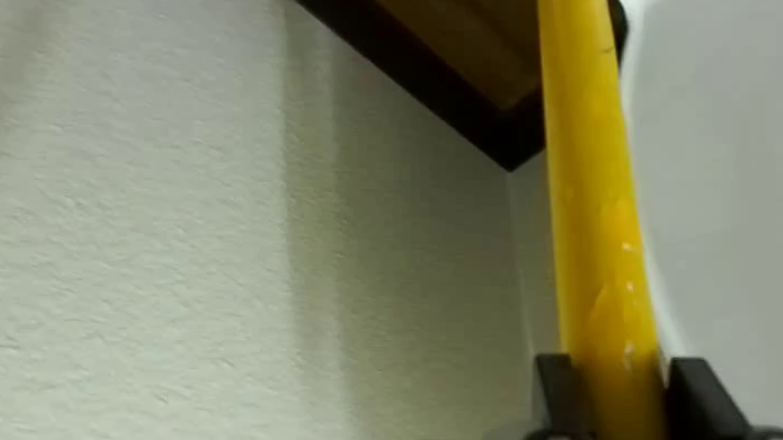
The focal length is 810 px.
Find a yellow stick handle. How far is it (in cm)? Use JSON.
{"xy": [602, 289], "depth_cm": 17.6}
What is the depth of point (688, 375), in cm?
15.8
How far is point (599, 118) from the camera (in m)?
0.196
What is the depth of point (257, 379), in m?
0.596
